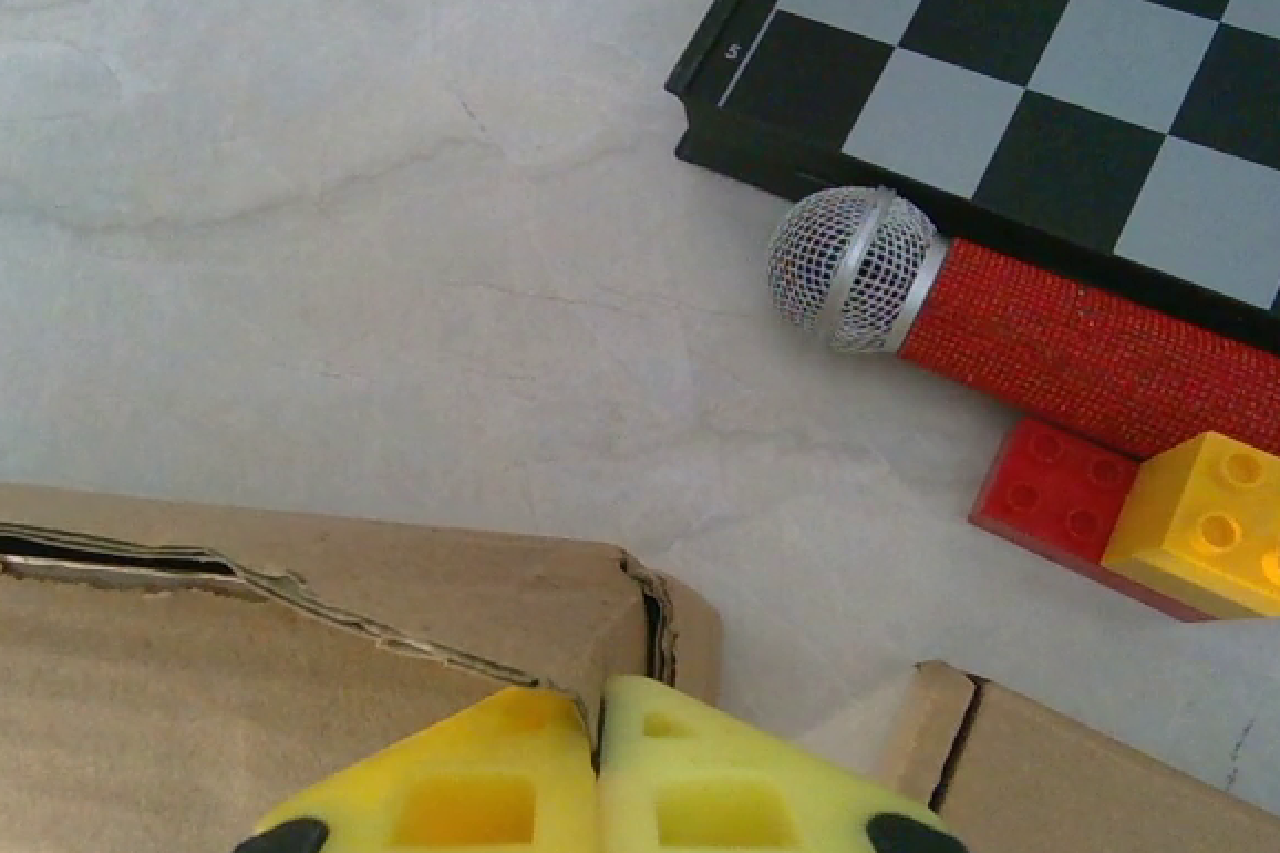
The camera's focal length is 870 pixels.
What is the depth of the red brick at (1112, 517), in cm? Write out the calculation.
Actual size ≈ 3.4 cm
Edge pixels: (1086, 574), (1138, 461)
Size in the image = √((1138 − 1086)² + (574 − 461)²) = 124 px
Distance from the camera = focal length × actual size ÷ size in the image = 870 × 3.4 ÷ 124 = 23.9 cm
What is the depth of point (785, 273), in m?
0.255
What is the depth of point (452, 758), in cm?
7.3
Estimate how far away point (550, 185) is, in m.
0.321
